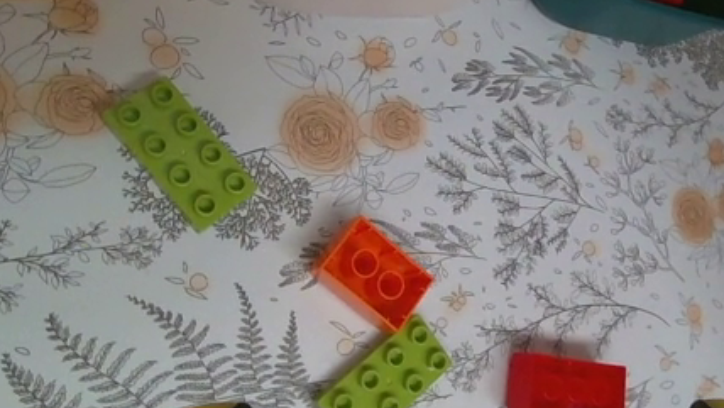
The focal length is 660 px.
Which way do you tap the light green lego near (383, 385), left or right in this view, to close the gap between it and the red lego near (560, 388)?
Right.

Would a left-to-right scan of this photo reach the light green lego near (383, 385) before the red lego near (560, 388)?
Yes.

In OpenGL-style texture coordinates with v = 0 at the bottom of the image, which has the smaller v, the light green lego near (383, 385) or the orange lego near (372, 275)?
The light green lego.

